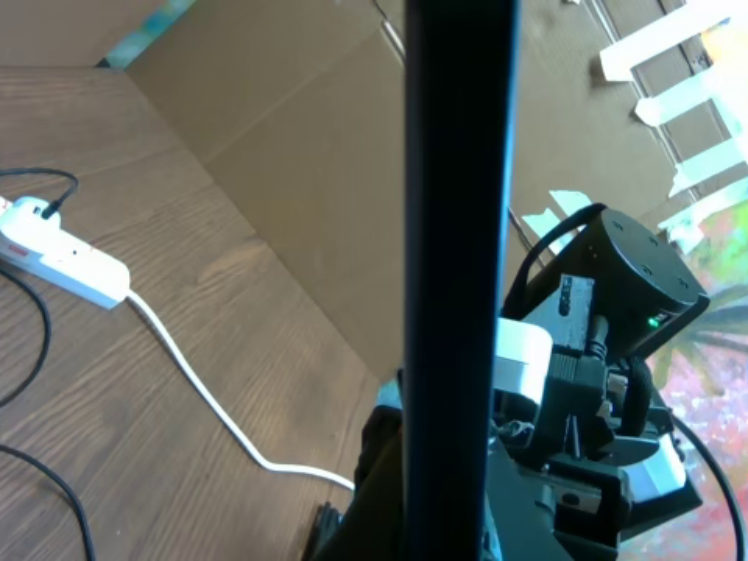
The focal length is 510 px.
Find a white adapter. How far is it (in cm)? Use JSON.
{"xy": [2, 226], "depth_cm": 50.3}
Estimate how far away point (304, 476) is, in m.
0.764
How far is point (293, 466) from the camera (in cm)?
74.4
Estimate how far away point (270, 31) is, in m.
0.880
